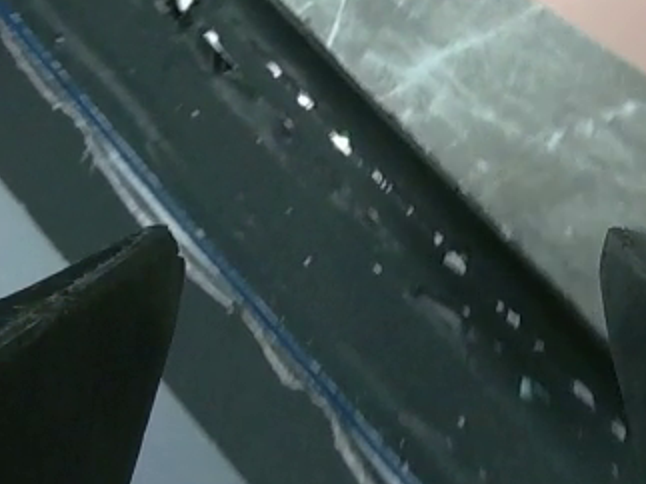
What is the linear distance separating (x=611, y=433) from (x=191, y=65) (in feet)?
0.443

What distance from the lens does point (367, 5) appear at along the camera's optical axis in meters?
0.167

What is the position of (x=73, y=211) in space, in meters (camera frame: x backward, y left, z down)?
(-0.259, 0.078, -0.011)

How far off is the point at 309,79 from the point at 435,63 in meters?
0.036

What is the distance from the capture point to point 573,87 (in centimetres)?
14.3

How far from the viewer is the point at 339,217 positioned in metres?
0.193

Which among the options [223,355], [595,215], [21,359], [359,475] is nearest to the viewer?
[21,359]

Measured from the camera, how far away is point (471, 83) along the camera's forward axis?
0.157m

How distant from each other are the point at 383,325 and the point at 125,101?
9.9cm

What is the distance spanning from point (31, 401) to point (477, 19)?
0.340ft

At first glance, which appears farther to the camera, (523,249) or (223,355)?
(223,355)

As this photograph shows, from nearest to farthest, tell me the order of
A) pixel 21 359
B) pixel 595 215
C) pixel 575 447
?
pixel 21 359, pixel 595 215, pixel 575 447

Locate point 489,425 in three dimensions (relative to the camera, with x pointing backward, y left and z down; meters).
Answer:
(-0.187, -0.039, 0.043)

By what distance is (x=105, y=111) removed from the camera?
236 mm

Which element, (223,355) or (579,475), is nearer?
(579,475)

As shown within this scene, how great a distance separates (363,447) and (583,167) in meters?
0.101

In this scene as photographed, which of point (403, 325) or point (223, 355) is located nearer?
point (403, 325)

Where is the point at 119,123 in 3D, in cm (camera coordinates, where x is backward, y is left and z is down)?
(-23.4, 5.9, -3.5)

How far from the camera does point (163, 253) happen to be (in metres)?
0.145

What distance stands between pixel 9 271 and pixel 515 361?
0.201m

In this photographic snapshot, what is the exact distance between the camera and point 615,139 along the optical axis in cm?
14.2

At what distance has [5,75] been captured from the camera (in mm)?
257

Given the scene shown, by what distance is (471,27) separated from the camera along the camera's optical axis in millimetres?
153
